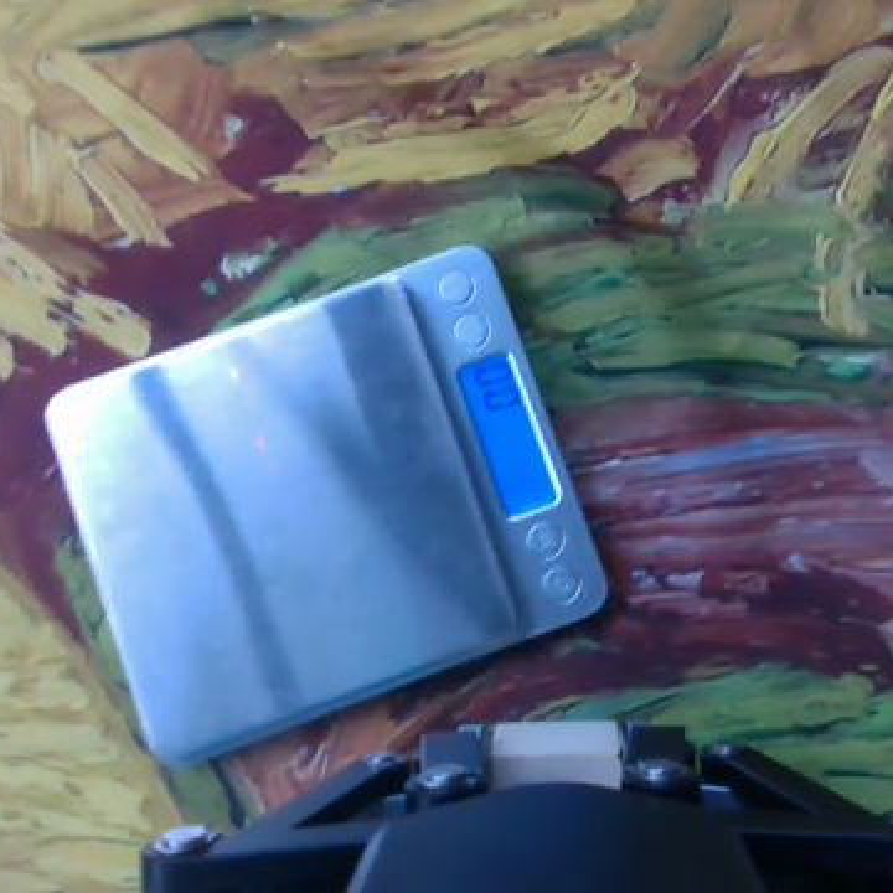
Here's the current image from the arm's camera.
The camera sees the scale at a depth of 29.4 cm.
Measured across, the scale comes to 12.5 cm.
